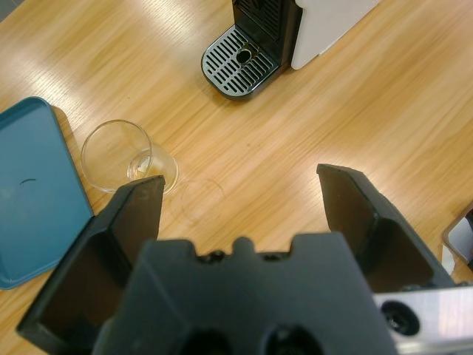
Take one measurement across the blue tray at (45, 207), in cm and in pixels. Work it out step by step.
True size ≈ 22.9 cm
Edge pixels: (46, 102), (46, 270)
Apparent size = 270 − 102 = 168 px
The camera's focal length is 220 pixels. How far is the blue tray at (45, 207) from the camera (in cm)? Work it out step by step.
Depth = focal length × true size ÷ apparent size = 220 × 22.9 ÷ 168 = 30.0 cm
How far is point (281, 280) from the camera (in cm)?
4.8
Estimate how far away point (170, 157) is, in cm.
27.0
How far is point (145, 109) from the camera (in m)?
0.296
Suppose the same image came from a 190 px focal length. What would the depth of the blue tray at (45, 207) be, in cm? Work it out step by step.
Depth = focal length × true size ÷ apparent size = 190 × 22.9 ÷ 168 = 25.9 cm
